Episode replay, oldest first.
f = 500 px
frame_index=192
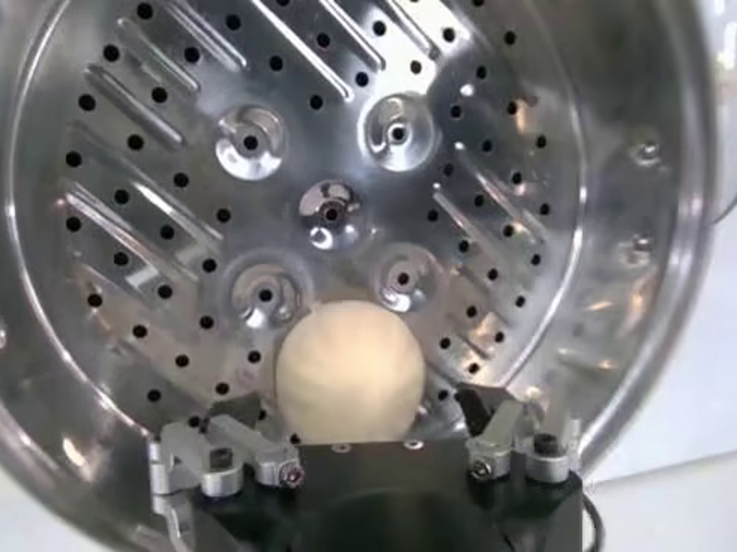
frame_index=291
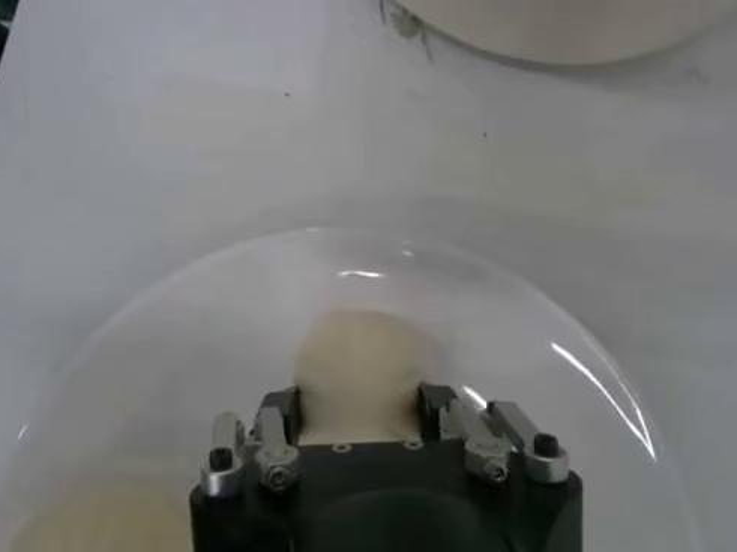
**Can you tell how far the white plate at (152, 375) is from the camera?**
Around 22.4 cm.

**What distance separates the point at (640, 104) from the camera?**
Around 30.0 cm.

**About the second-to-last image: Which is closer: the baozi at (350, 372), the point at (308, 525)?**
The point at (308, 525).

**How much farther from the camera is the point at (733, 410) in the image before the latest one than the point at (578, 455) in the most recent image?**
29.8 cm.

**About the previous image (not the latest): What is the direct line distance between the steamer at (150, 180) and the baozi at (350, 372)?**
Around 13.0 cm.

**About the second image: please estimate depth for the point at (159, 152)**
Around 25.7 cm.

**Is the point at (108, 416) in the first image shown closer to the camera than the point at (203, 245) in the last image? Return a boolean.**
True

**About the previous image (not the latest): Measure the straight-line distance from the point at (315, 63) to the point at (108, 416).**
Around 18.9 cm.

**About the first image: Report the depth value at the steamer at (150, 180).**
Around 22.0 cm.

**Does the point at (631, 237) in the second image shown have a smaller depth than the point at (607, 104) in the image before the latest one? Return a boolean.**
False

